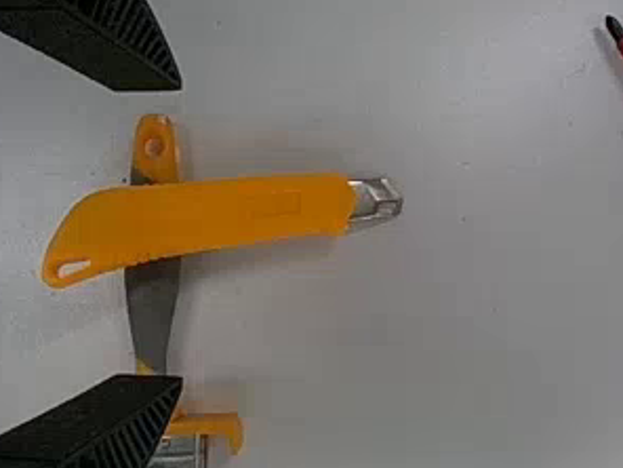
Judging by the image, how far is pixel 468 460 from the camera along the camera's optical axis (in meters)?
0.212

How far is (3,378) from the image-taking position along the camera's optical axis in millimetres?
218

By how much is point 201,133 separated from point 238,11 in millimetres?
70

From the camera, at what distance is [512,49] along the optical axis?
240 mm

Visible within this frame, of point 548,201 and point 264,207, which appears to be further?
point 548,201

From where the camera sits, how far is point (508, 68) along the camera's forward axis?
0.781ft

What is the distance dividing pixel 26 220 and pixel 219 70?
0.117 metres

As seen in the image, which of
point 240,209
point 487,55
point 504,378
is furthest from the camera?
point 487,55

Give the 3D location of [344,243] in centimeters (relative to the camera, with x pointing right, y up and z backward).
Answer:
(1.7, -0.5, -22.6)

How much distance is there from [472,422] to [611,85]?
0.643ft

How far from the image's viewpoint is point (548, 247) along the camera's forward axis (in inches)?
8.85

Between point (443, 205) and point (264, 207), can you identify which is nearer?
point (264, 207)

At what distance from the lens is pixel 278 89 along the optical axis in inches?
9.34

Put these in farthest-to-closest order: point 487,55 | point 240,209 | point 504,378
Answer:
1. point 487,55
2. point 504,378
3. point 240,209

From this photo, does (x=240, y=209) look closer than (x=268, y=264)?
Yes

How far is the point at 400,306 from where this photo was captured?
8.73 inches

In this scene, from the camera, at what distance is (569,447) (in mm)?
212

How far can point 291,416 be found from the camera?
21.5cm

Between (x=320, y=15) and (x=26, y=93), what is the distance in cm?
15.3

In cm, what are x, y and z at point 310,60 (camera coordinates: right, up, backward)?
(0.0, 9.1, -23.9)

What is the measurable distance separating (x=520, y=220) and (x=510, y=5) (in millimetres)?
122

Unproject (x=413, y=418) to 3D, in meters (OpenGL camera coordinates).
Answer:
(0.049, -0.088, -0.215)

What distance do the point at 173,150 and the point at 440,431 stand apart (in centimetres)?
18.3
